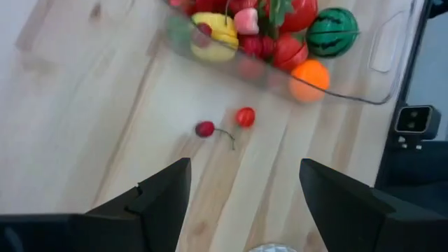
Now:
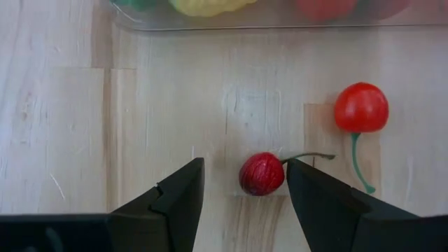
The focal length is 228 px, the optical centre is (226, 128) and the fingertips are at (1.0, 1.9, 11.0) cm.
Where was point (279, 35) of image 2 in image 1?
[228, 77]
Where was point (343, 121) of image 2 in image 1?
[237, 120]
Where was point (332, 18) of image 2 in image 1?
[249, 80]
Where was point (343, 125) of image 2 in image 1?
[236, 122]
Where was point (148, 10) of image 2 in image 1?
[180, 45]
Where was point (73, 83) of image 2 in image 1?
[134, 58]
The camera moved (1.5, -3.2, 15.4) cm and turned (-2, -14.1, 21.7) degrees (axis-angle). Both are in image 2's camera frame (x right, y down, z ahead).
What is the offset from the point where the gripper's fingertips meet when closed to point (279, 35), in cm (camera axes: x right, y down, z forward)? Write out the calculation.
In image 1: (228, 77)
Lens distortion: small
Corrected for the turn = (228, 77) rotated by (2, 14.1, -21.7) degrees = (263, 60)
Disparity in y = 60 - 35 = 25 px
Pixels from centre = 60 - 128 = -68 px
Depth = (focal length * move down - pixels from centre * move ahead) / disparity = (228 * (-3.2) - (-68) * 15.4) / 25 = (-729.6 - (-1047.2)) / 25 = 317.6 / 25 = 12.7 cm
Right of the camera = (x - centre x) * depth / focal length = (279 - 226) * 12.7 / 228 = 3.0 cm
Down from the camera = (y - centre y) * depth / focal length = (35 - 128) * 12.7 / 228 = -5.2 cm
Offset = (right, down, depth) - fingertips = (3.0, -5.2, 12.7) - (1.0, 1.9, 11.0) = (2.0, -7.1, 1.7) cm
Between the fingers? no
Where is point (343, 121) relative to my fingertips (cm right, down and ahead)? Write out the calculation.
In image 1: (237, 120)
Lens distortion: small
Corrected for the turn = (237, 120) rotated by (2, 14.1, -21.7) degrees = (288, 97)
Disparity in x = 288 - 343 = -55 px
Pixels from centre = 288 - 226 = 62 px
Depth = (focal length * move right - pixels from centre * move ahead) / disparity = (228 * 1.5 - 62 * 15.4) / (-55) = (342 - 954.8) / (-55) = -612.8 / (-55) = 11.1 cm
Right of the camera = (x - centre x) * depth / focal length = (343 - 226) * 11.1 / 228 = 5.7 cm
Down from the camera = (y - centre y) * depth / focal length = (121 - 128) * 11.1 / 228 = -0.3 cm
Offset = (right, down, depth) - fingertips = (5.7, -0.3, 11.1) - (1.0, 1.9, 11.0) = (4.7, -2.2, 0.1) cm
Between the fingers? no
